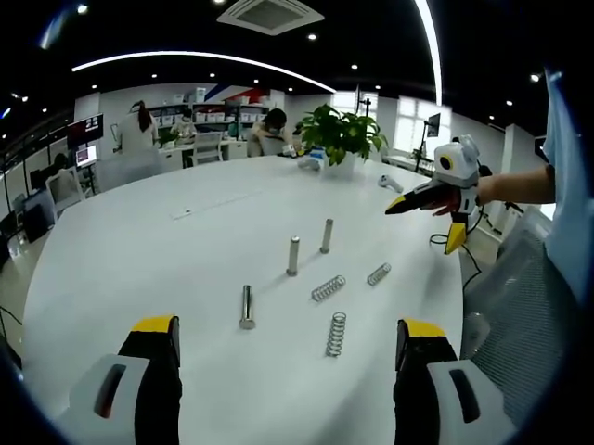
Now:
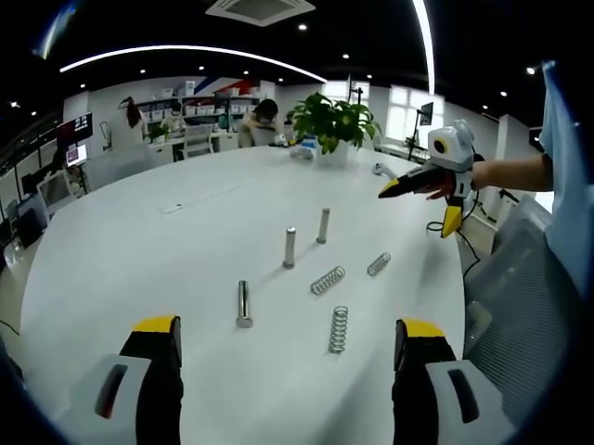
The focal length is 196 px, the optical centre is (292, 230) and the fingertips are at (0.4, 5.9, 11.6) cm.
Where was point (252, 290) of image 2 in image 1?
[256, 295]
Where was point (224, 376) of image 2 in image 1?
[224, 375]
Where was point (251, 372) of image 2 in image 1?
[251, 371]
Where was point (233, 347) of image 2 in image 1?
[235, 349]
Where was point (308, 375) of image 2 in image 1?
[306, 377]
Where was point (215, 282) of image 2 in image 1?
[220, 286]
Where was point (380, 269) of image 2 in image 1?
[380, 279]
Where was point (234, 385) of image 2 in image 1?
[234, 383]
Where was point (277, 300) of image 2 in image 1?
[279, 305]
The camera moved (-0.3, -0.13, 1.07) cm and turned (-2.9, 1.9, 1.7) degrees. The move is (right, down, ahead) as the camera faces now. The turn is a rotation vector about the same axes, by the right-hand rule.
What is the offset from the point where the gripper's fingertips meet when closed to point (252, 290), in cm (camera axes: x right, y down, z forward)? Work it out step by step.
Match in image 1: (256, 295)
Lens distortion: small
Corrected for the turn = (256, 295) rotated by (2.9, -1.9, -1.7) degrees = (252, 286)
Shift in y = 286 - 290 = -4 px, too small to triangulate
Estimated depth ~ 22.2 cm
Right of the camera ~ -4.8 cm
Down from the camera ~ 7.1 cm
From the fingertips = (right, down, depth) - fingertips = (-4.8, 7.1, 22.2) - (0.4, 5.9, 11.6) = (-5.2, 1.2, 10.6) cm
Between the fingers? no
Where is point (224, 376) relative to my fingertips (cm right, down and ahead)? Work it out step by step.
Match in image 1: (224, 375)
Lens distortion: too large to triangulate
Estimated depth ~ 12.8 cm
Right of the camera ~ -5.9 cm
Down from the camera ~ 12.7 cm
From the fingertips = (right, down, depth) - fingertips = (-5.9, 12.7, 12.8) - (0.4, 5.9, 11.6) = (-6.3, 6.8, 1.2) cm
Between the fingers? no
